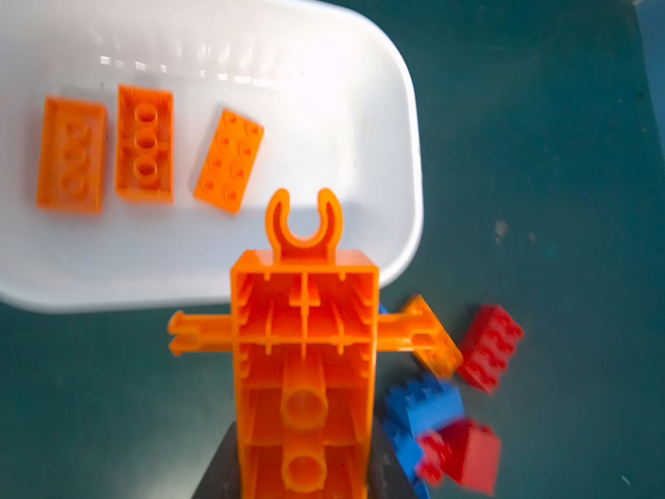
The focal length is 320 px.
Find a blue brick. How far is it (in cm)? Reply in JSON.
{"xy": [426, 405], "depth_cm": 23.4}
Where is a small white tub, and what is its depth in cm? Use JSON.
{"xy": [58, 19], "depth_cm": 16.6}
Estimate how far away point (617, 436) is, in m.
0.33
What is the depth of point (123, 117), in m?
0.20
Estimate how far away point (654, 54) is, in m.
0.40
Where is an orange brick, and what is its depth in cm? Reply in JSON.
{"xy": [71, 169], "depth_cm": 18.9}
